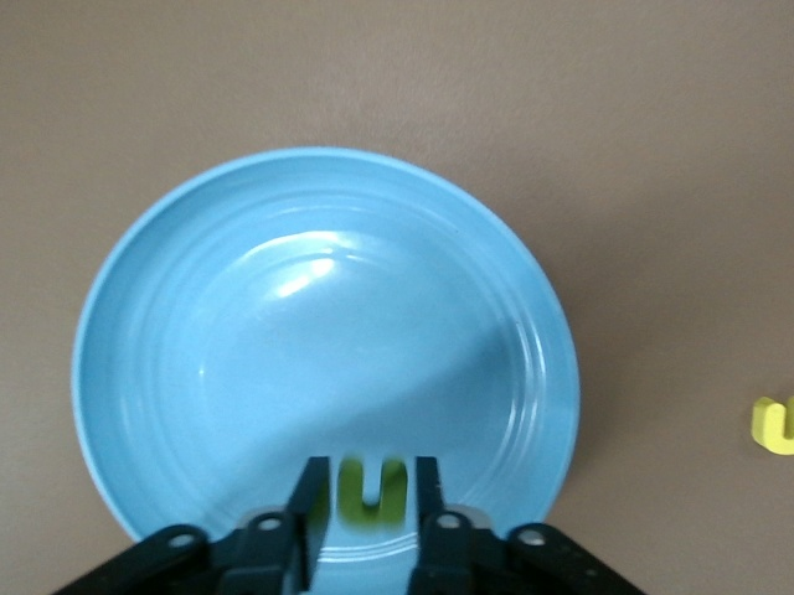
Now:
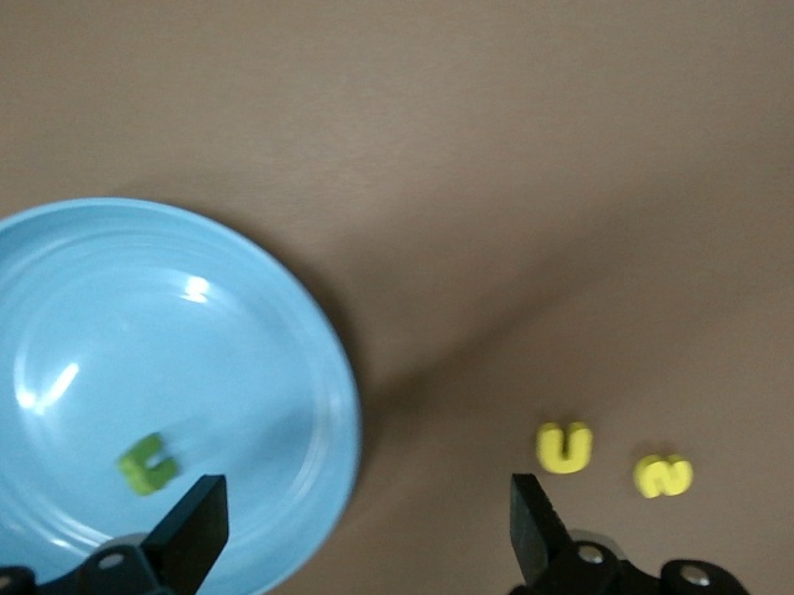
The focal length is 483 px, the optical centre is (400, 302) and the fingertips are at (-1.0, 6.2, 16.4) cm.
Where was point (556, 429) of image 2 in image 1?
[778, 404]
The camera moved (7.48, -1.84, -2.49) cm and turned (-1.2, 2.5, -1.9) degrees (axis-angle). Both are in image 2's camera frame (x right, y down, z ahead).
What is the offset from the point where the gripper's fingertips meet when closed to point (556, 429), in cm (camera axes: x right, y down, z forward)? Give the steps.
Match in image 1: (778, 404)
Lens distortion: small
Without the rotation = (778, 404) rotated by (1.2, -2.5, 1.9) degrees = (740, 402)
Shift in x = 740 − 556 = 184 px
Pixels from centre = 740 − 400 = 340 px
Depth = (focal length × move right − pixels from centre × move ahead) ÷ shift = (483 × 7.48 − 340 × (-2.49)) ÷ 184 = (3612.84 − (-846.6)) ÷ 184 = 4459.44 ÷ 184 = 24.2 cm
Right of the camera = (x − centre x) × depth ÷ focal length = (556 − 400) × 24.2 ÷ 483 = 7.8 cm
Down from the camera = (y − centre y) × depth ÷ focal length = (429 − 302) × 24.2 ÷ 483 = 6.4 cm
Offset = (right, down, depth) − fingertips = (7.8, 6.4, 24.2) − (-1.0, 6.2, 16.4) = (8.8, 0.2, 7.8) cm
Would closing now pinch that exact spot? no
